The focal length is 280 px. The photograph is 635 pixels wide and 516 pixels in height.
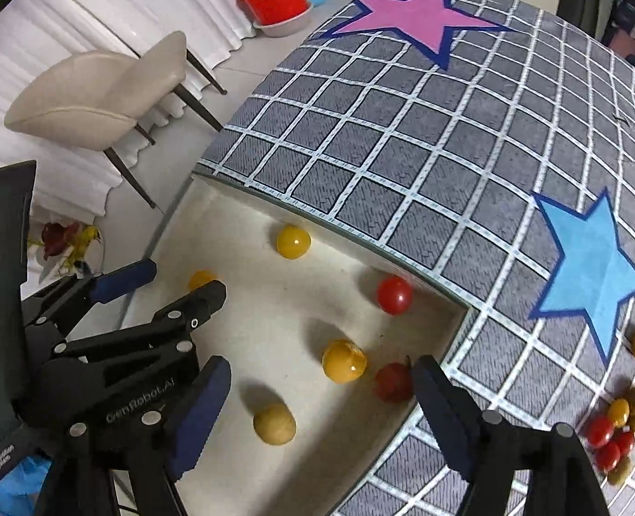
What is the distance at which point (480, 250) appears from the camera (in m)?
0.156

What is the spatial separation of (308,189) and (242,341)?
0.382 feet

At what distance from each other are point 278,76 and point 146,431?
0.997 ft

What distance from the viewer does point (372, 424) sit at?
144 mm

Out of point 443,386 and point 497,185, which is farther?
point 497,185

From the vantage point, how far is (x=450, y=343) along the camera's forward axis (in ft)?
0.397

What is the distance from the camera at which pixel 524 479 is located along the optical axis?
103 mm

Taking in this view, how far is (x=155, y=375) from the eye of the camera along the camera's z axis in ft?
0.286

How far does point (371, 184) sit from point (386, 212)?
2.4 centimetres

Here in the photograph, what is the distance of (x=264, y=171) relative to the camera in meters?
0.218

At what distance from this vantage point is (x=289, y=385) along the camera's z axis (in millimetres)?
165

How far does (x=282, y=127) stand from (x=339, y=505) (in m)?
0.275

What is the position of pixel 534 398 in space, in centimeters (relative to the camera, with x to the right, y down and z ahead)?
(13.6, 8.3, 12.0)

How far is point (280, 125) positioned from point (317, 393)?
0.695 ft

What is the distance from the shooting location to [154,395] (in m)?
0.086

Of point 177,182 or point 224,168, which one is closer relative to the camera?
point 224,168

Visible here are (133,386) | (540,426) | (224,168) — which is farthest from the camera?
(224,168)

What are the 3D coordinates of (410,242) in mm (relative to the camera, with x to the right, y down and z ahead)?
(58, -10, 170)

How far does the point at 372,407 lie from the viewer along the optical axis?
5.82 inches

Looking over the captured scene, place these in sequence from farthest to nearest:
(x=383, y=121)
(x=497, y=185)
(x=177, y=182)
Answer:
(x=177, y=182) > (x=383, y=121) > (x=497, y=185)

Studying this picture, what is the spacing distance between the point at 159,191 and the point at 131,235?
0.232m

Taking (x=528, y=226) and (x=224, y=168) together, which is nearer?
(x=528, y=226)

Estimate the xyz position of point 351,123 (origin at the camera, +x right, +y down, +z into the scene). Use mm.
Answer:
(26, -108, 207)
